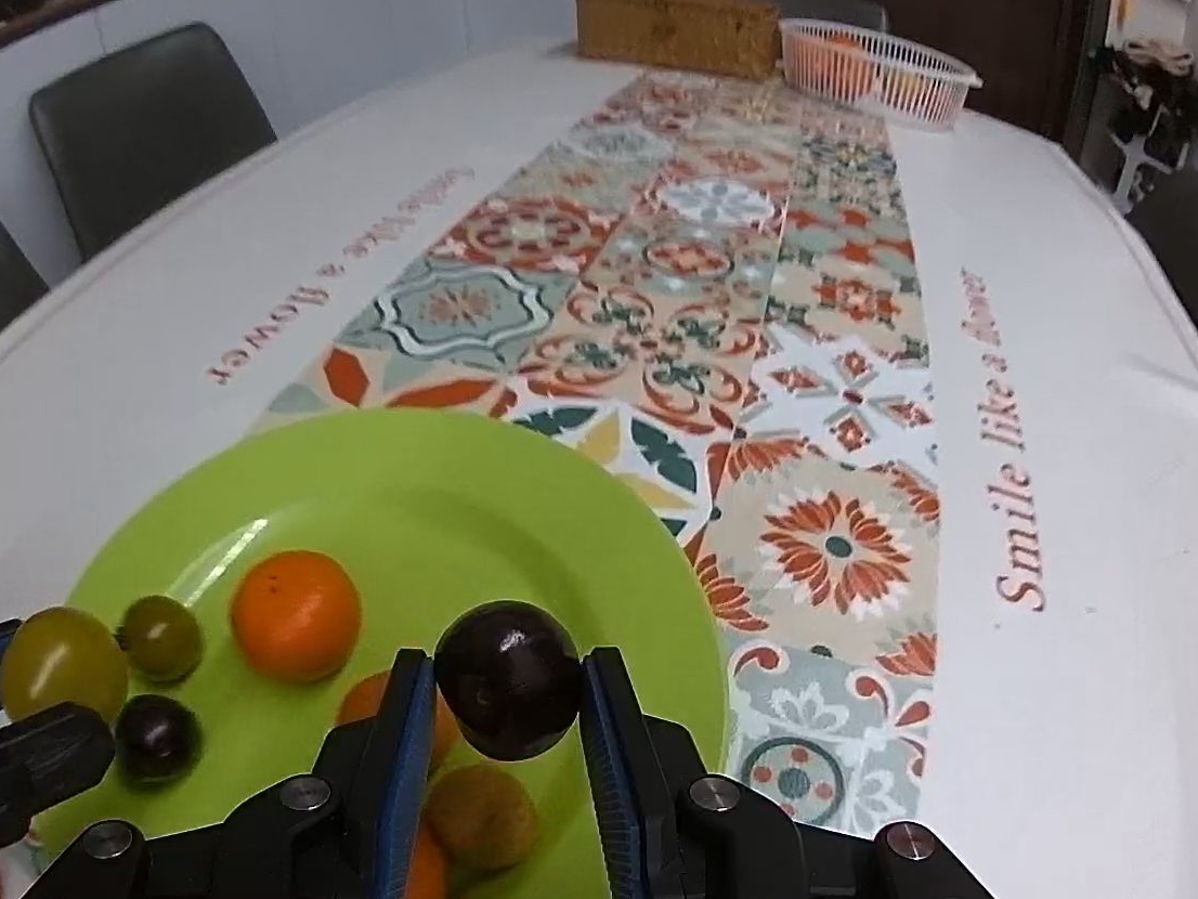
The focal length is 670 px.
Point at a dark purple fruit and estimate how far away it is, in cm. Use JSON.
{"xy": [506, 662], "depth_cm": 11.4}
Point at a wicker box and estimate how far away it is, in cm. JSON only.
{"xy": [620, 22], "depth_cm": 68.5}
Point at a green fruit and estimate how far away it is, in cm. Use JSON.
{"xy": [61, 658], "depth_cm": 10.4}
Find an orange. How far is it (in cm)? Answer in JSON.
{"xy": [295, 603], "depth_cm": 17.8}
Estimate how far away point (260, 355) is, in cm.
32.4
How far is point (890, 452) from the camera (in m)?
0.248
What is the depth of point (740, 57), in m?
0.649
